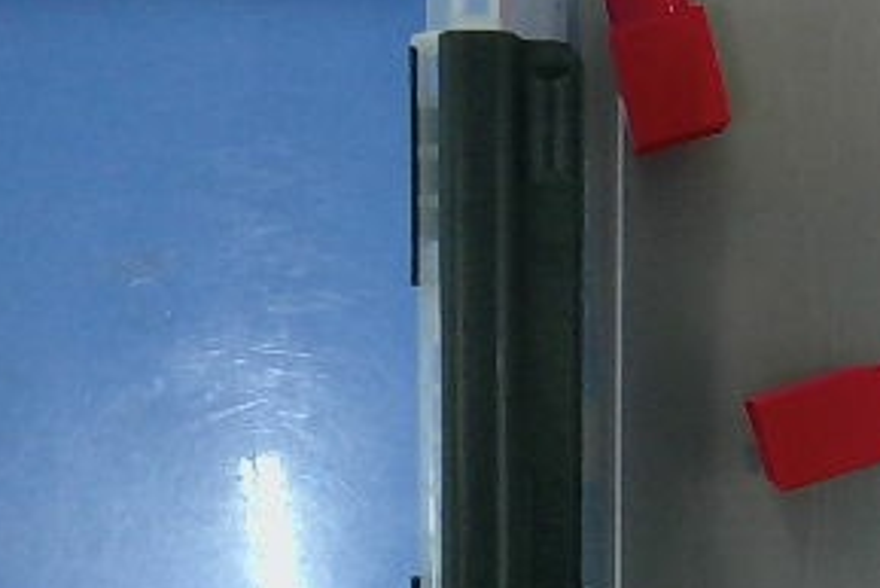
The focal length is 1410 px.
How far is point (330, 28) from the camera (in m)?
0.476
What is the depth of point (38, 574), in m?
0.494
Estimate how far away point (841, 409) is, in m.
0.445
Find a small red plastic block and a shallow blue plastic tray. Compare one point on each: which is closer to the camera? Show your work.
Small red plastic block: pixel (662, 28), depth ≈ 43.6 cm
Shallow blue plastic tray: pixel (65, 129), depth ≈ 48.1 cm
Depths: 43.6 < 48.1
Closer: small red plastic block
